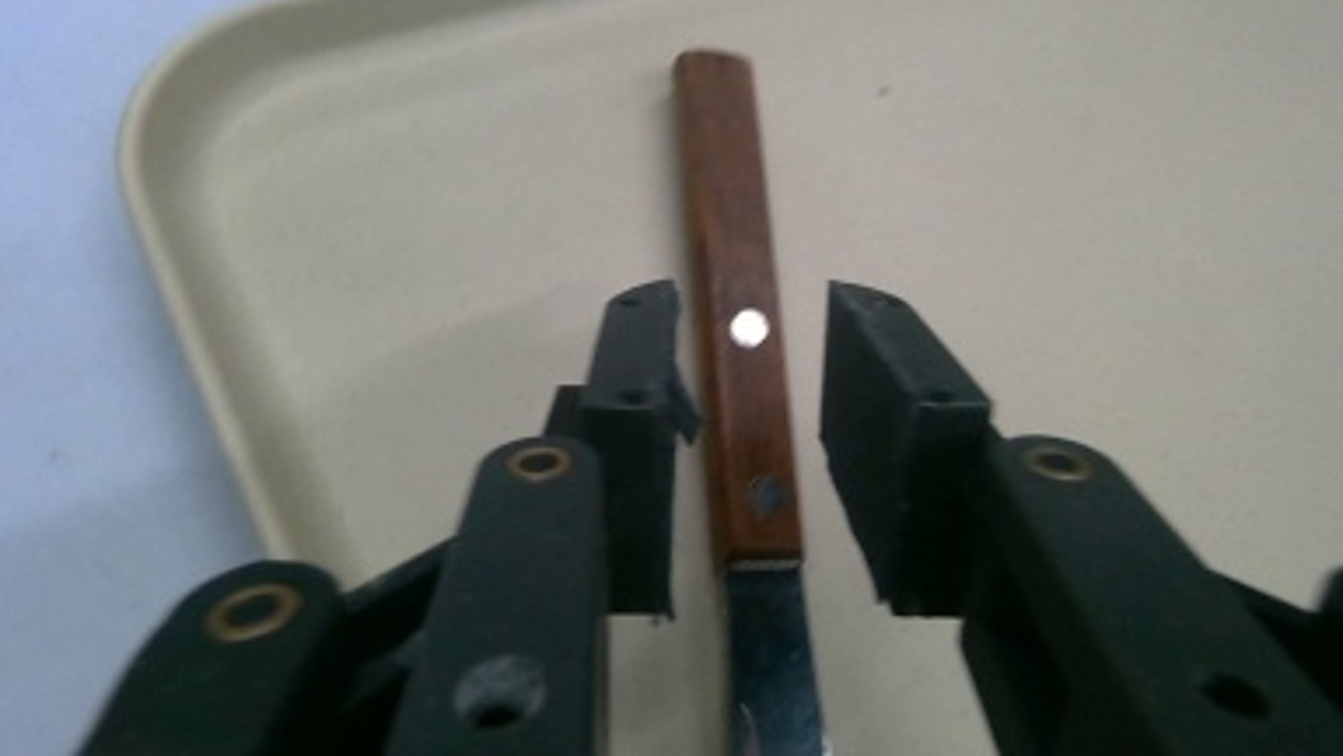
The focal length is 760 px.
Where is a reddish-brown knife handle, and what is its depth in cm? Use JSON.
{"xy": [743, 376], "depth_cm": 11.4}
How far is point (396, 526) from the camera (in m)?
0.112
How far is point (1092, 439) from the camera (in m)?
0.148
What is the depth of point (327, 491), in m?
0.111
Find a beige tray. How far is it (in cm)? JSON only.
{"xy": [1089, 103], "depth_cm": 19.1}
